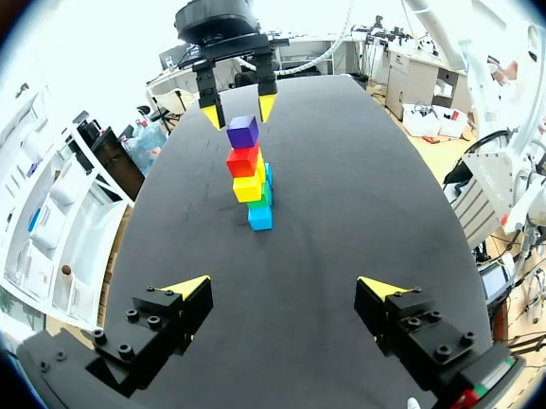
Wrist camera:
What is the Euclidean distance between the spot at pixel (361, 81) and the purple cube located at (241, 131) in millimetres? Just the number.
2512

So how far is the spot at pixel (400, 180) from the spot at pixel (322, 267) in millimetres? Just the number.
227

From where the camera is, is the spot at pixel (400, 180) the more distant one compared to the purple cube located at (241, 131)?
yes

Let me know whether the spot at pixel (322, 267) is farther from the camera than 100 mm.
yes

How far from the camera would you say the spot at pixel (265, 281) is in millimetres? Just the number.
262

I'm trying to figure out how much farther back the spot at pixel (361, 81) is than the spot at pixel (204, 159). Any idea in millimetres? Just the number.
1503

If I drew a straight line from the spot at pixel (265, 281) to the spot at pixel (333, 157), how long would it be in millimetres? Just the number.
270

